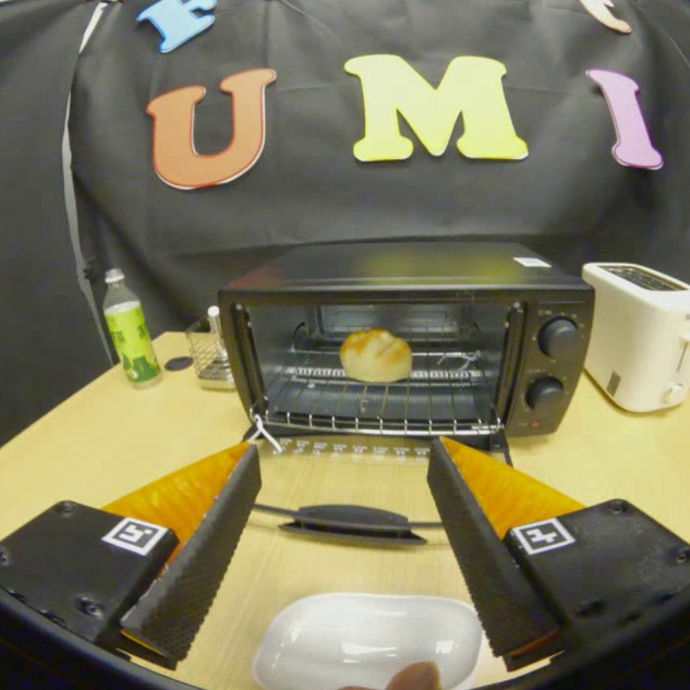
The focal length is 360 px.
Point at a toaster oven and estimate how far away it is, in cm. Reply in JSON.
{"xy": [485, 354], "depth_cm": 35.3}
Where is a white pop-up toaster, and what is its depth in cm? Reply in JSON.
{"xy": [645, 378], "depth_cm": 29.9}
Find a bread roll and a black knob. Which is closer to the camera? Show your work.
Bread roll: pixel (374, 354), depth ≈ 33.2 cm
Black knob: pixel (558, 338), depth ≈ 25.0 cm
Depths: 25.0 < 33.2
Closer: black knob
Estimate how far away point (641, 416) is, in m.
0.31
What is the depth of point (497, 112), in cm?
56.1
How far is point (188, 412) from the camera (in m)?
0.42
